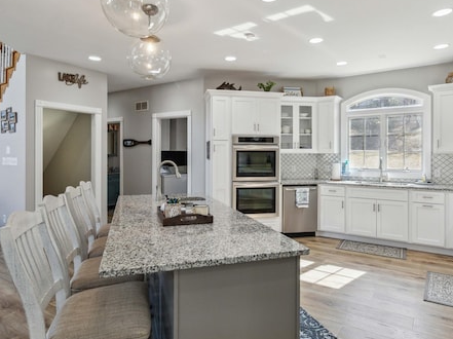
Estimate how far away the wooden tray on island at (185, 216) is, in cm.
195.6
